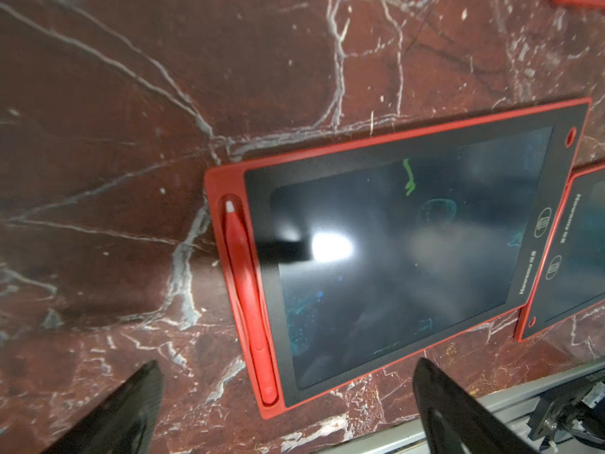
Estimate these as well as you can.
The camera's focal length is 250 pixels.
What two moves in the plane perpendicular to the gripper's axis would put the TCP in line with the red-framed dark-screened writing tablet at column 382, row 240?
5.1 centimetres to the right, 2.0 centimetres up.
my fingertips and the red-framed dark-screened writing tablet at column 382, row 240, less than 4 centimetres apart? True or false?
False.
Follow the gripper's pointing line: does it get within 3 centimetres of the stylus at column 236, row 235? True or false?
False.
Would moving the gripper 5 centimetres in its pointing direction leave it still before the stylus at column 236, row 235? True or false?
False.
